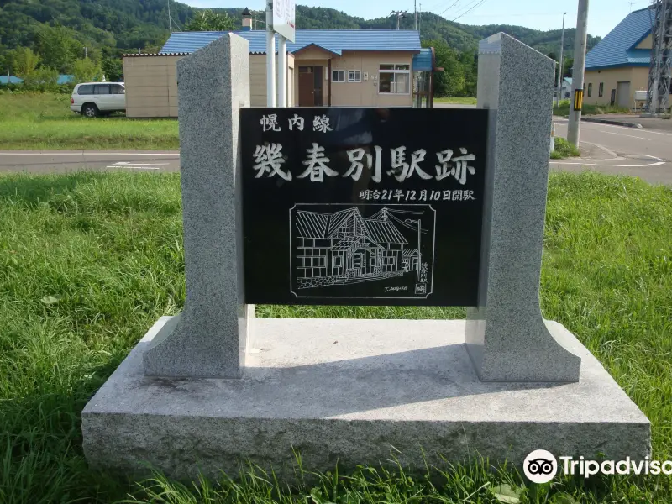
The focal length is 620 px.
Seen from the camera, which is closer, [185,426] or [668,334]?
[185,426]

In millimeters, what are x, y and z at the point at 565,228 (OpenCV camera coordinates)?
(2319, -233, 6291)

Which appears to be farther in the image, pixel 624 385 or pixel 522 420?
pixel 624 385

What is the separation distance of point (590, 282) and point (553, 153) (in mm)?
11352

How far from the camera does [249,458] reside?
8.92 feet

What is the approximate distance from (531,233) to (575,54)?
46.8 ft

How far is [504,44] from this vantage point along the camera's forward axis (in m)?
2.76

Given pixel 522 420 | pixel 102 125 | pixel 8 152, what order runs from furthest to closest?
pixel 102 125
pixel 8 152
pixel 522 420

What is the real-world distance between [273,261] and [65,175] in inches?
250

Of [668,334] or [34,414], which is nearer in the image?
[34,414]

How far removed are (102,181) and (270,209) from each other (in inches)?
188

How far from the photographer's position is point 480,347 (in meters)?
3.10

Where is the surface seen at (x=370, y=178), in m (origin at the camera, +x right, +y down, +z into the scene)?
(0.17, -0.36, 3.03)

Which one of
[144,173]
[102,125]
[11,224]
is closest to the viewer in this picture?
[11,224]

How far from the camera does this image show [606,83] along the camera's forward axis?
48181mm

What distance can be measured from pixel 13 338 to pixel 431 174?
2.63 meters

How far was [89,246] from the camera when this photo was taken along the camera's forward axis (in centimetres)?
527

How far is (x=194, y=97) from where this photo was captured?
9.31 ft

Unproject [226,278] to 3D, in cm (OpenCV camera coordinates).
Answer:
(-53, 13, 298)

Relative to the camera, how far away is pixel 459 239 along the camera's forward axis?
10.2ft

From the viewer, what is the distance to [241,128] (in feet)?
9.88

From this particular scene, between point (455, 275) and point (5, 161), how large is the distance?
41.9 feet

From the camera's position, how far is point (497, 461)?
2689 mm
